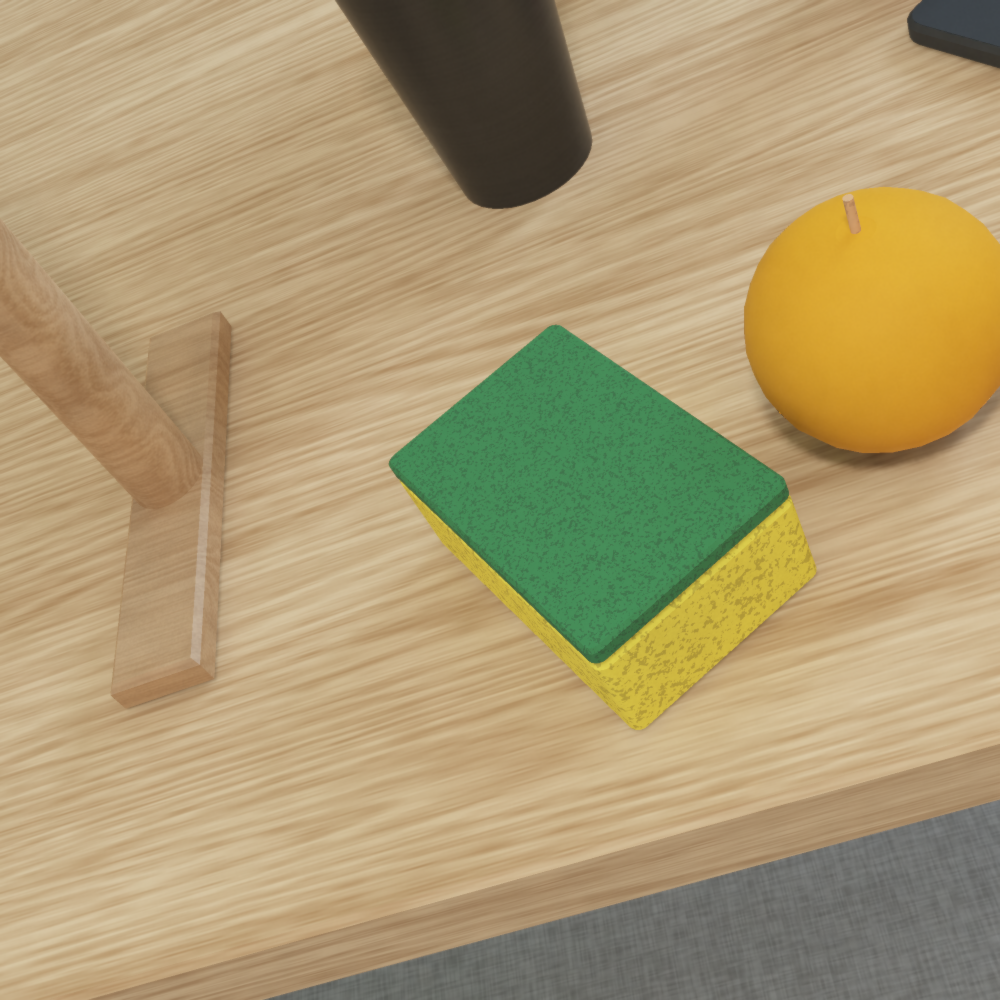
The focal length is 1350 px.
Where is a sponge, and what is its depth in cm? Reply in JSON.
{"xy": [608, 520], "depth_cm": 32.5}
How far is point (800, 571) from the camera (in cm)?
33.2
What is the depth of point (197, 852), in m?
0.360
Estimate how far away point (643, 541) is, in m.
0.317
